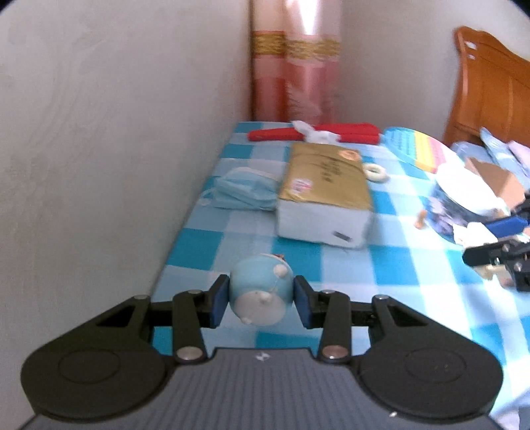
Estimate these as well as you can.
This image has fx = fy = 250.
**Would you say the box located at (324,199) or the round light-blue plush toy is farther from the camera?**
box

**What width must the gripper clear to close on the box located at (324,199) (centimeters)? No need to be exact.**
9

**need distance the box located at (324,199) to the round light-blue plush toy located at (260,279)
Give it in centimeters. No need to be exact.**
13

